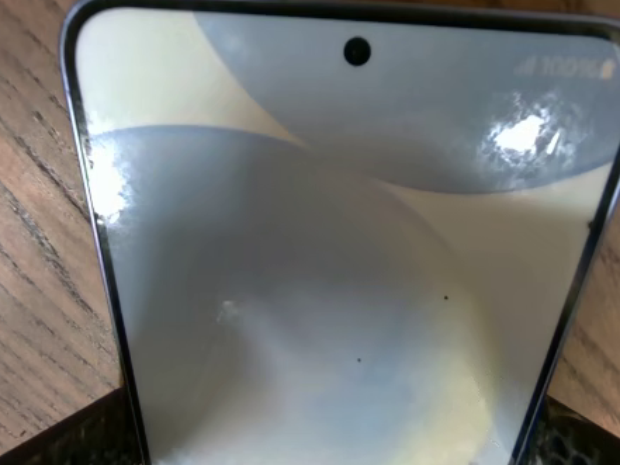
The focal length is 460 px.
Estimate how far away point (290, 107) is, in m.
0.062
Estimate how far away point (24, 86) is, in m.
0.067
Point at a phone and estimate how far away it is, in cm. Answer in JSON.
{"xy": [356, 159], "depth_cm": 6.5}
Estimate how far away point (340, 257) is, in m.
0.072
